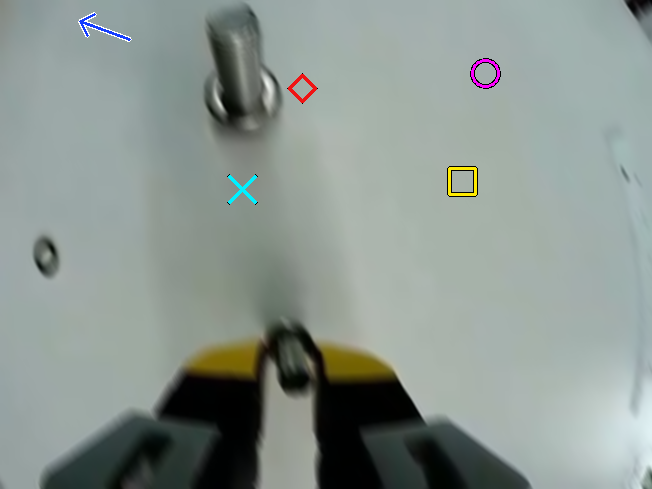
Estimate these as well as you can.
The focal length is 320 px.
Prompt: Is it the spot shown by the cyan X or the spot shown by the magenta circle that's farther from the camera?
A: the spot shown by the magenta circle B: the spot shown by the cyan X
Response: A

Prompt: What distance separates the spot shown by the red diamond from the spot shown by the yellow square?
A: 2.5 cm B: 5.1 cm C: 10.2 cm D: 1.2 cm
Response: C

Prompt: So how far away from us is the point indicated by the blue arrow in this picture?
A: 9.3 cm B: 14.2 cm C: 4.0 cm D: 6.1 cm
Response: B

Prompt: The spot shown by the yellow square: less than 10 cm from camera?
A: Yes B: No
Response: B

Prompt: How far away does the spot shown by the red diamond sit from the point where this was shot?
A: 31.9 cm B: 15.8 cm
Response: B

